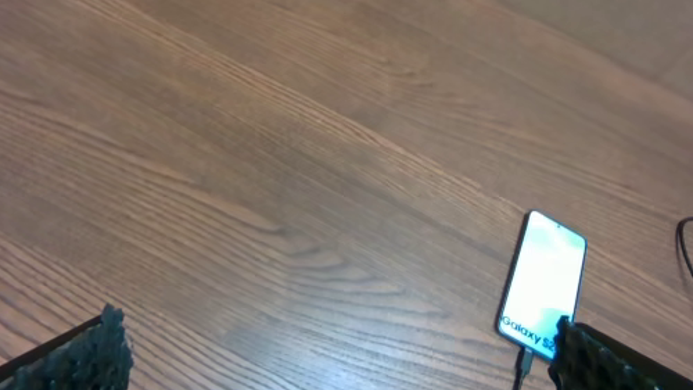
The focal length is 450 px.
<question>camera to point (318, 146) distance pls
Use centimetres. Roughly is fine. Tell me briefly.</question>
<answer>The estimated depth of point (318, 146) from the camera is 50 centimetres.</answer>
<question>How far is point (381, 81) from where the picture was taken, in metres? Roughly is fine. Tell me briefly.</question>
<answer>Relative to the camera, point (381, 81) sits at a depth of 0.57 metres.</answer>
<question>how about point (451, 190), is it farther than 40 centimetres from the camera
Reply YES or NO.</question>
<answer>YES.</answer>
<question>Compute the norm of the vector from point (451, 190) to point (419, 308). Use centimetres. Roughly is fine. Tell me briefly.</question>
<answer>distance from point (451, 190) to point (419, 308) is roughly 15 centimetres</answer>
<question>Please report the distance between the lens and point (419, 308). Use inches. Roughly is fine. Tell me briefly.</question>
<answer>In this image, the depth of point (419, 308) is roughly 17 inches.</answer>
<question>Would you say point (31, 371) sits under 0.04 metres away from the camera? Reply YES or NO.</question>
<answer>NO.</answer>
